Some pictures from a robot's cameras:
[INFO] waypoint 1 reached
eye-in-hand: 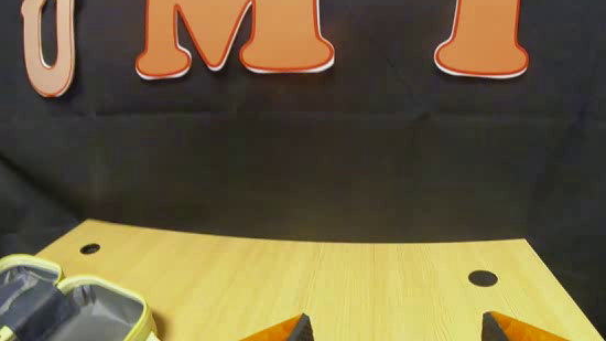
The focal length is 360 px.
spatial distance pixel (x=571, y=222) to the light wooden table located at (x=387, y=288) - 0.42 m
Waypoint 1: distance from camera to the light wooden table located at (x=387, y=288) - 0.56 m
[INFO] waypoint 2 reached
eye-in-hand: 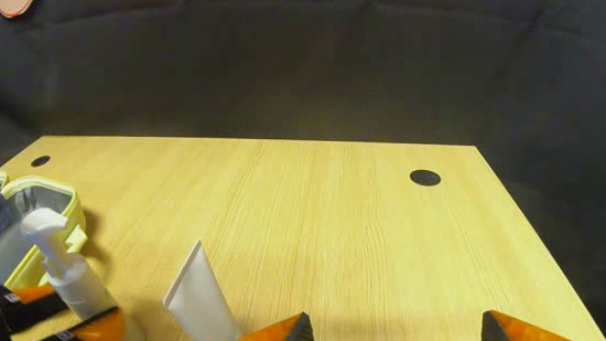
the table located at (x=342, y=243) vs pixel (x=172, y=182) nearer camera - the table located at (x=342, y=243)
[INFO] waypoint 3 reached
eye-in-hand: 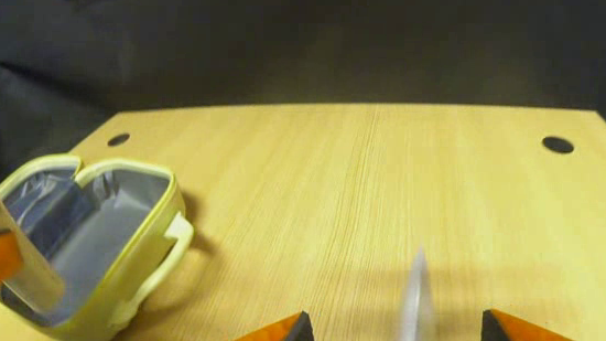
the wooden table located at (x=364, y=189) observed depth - 0.46 m
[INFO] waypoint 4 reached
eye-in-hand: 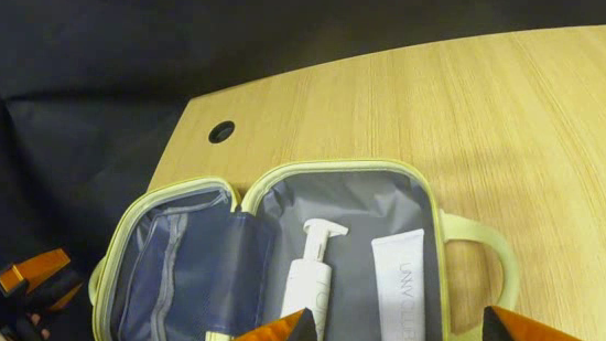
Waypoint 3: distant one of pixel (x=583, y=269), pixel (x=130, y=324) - pixel (x=130, y=324)
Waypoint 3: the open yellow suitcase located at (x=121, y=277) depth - 0.32 m
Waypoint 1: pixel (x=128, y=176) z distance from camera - 0.72 m
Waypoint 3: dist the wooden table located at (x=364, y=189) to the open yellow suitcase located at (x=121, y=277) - 0.32 m
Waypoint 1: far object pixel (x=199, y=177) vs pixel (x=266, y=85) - pixel (x=199, y=177)
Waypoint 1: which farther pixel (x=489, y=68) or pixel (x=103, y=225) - pixel (x=103, y=225)
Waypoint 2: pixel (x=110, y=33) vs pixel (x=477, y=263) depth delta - 0.18 m
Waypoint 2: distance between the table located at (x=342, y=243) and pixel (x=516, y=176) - 0.49 m
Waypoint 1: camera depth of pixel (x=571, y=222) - 0.57 m
